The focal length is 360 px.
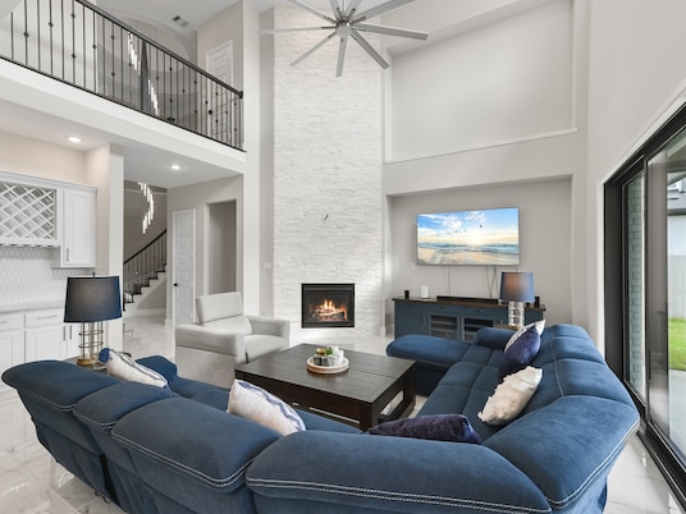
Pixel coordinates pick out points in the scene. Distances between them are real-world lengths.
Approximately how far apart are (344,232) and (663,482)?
4.78 meters

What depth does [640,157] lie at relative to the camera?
2.71 metres

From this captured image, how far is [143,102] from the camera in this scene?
4.96 meters

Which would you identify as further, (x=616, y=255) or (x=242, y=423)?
(x=616, y=255)

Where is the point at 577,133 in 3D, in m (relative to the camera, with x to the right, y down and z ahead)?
(3.13, -1.65, 4.81)

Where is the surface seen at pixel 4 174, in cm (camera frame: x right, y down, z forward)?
(-369, -90, 380)

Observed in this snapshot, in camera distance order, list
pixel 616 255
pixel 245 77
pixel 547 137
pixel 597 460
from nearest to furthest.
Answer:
1. pixel 597 460
2. pixel 616 255
3. pixel 547 137
4. pixel 245 77

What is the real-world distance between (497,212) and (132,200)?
9132mm

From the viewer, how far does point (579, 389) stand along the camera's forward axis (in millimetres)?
1539

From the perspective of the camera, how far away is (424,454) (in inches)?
38.8

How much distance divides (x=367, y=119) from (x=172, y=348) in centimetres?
494

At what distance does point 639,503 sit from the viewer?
6.55ft

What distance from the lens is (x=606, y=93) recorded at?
3.47 metres

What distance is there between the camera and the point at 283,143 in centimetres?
605

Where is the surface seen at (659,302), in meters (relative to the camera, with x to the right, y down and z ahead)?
(2.13, 0.30, 2.44)

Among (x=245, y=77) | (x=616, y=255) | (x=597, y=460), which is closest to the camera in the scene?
(x=597, y=460)

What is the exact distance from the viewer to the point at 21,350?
369cm

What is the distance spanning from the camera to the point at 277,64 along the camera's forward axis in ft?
19.9

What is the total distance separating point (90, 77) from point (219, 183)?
2.26 m

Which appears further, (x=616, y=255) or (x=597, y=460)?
(x=616, y=255)

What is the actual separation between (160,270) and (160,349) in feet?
14.1

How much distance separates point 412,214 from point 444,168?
1.00 m

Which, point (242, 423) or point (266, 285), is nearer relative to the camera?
point (242, 423)
